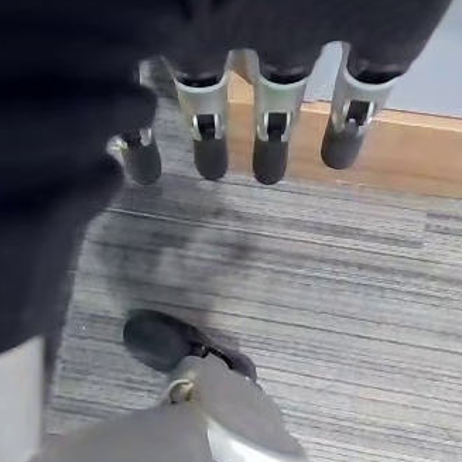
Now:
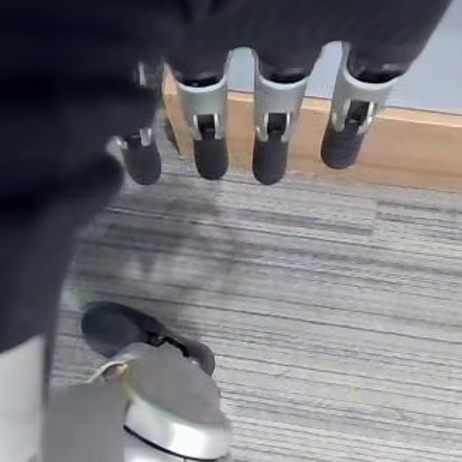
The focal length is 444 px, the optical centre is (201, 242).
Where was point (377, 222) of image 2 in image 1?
[427, 234]
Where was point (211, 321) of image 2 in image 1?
[252, 332]
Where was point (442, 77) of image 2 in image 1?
out of view
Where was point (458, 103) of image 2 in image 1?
out of view
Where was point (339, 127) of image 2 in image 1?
on the gripper
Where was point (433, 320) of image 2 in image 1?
out of view
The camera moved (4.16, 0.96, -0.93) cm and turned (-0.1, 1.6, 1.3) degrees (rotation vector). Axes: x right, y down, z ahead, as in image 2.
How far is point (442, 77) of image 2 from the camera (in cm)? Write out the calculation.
In image 1: out of view, so can't triangulate
Depth: about 35.4 cm
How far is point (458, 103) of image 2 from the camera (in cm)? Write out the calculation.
In image 1: out of view, so can't triangulate
Depth: about 39.4 cm
